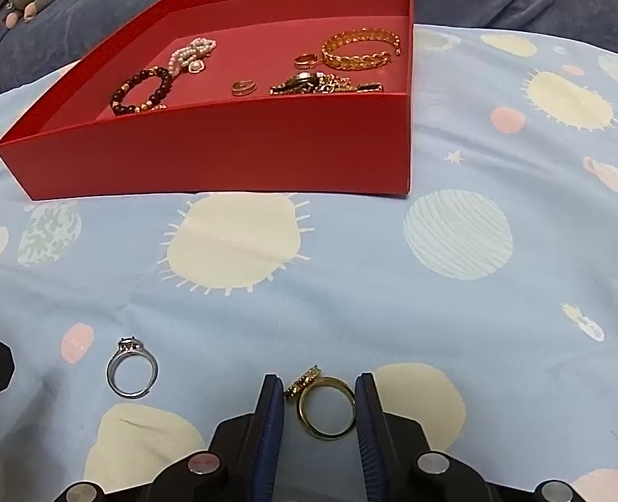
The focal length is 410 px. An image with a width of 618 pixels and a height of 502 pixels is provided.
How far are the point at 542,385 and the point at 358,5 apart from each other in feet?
1.072

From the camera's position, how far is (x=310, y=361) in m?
0.135

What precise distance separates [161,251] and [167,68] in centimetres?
21.8

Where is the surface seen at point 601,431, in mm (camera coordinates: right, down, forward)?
(96, 57, 99)

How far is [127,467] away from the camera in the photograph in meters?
0.116

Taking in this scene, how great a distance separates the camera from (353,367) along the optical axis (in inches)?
5.16

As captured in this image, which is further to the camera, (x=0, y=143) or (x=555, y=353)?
(x=0, y=143)

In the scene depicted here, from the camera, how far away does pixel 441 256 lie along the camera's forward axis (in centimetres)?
15.4

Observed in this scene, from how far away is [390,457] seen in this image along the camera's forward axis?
80 millimetres

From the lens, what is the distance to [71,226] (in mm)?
200

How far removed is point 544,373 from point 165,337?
13.8 centimetres

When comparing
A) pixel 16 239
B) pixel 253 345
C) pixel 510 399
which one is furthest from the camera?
pixel 16 239

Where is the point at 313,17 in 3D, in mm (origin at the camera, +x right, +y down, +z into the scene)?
(3, -211, 328)

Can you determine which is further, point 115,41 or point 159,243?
point 115,41

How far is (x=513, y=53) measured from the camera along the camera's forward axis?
261mm

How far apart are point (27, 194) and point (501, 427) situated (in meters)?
0.286

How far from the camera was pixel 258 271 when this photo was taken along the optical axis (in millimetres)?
161

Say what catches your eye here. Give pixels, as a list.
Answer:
- gold ring [327,403]
